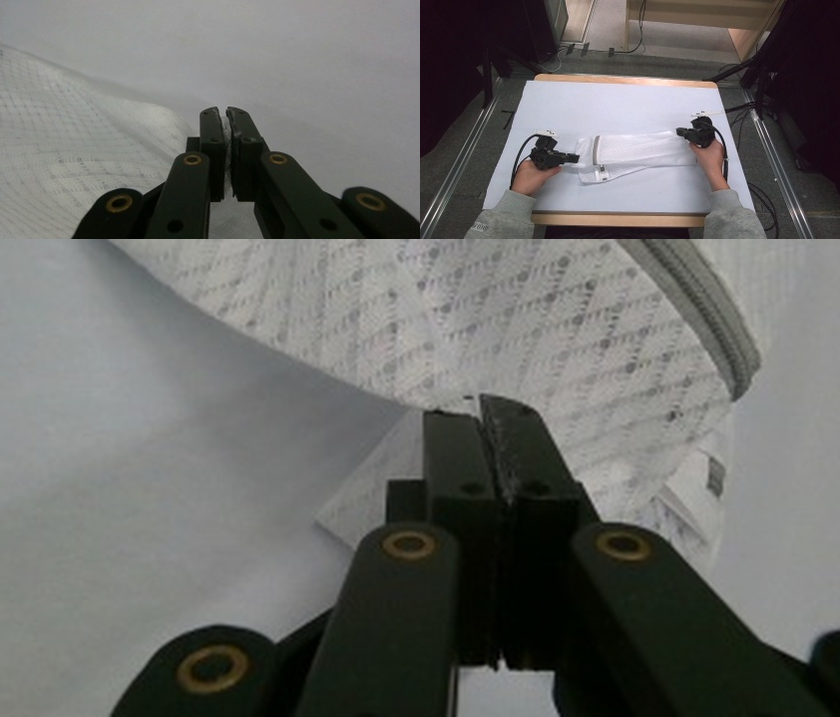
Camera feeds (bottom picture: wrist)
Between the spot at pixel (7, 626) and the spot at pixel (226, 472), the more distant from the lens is the spot at pixel (226, 472).
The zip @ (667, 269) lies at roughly 11.5 cm from the camera.
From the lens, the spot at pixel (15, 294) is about 11.4 cm away.
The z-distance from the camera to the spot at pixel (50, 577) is 10.5 cm.
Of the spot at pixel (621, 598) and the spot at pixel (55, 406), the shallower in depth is the spot at pixel (621, 598).
